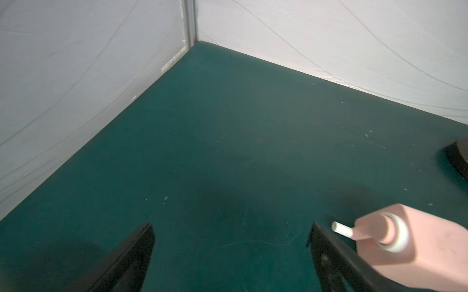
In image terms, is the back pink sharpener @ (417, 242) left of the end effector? No.
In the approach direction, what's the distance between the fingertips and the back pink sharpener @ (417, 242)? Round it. Approx. 0.03 m.
